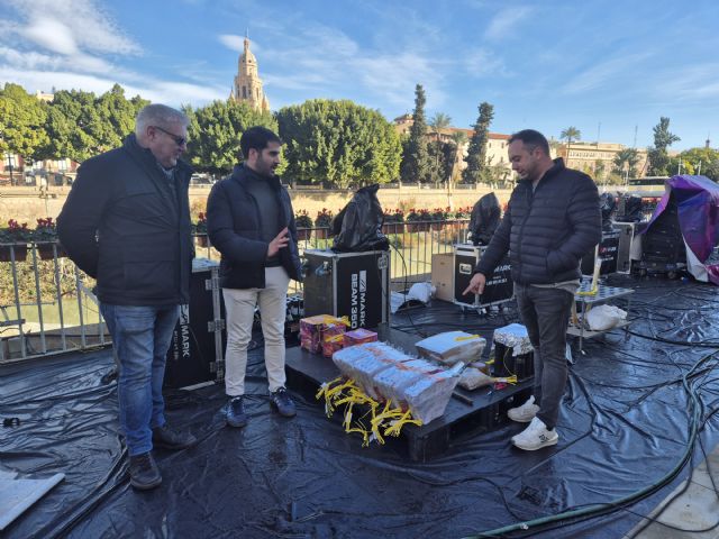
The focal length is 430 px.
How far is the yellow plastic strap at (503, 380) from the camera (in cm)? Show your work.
Edge pixels: (492, 379), (516, 379)
Actual span ~ 17.3 cm
Apparent span = 516 - 492 = 24 px
Distance = focal length * actual span / apparent span = 430 * 17.3 / 24 = 310.0 cm
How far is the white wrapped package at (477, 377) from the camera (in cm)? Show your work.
Edge pixels: (458, 381), (493, 381)
Actual span ~ 24.2 cm
Apparent span = 493 - 458 = 35 px
Distance = focal length * actual span / apparent span = 430 * 24.2 / 35 = 297.3 cm
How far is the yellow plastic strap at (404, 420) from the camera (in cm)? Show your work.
Edge pixels: (384, 435), (419, 419)
Actual span ~ 21.8 cm
Apparent span = sqrt((419 - 384)**2 + (435 - 419)**2) = 38 px
Distance = focal length * actual span / apparent span = 430 * 21.8 / 38 = 246.7 cm
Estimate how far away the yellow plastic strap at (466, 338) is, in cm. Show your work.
Edge pixels: (454, 339), (479, 336)
Actual span ~ 19.2 cm
Apparent span = sqrt((479 - 454)**2 + (339 - 336)**2) = 25 px
Distance = focal length * actual span / apparent span = 430 * 19.2 / 25 = 330.2 cm
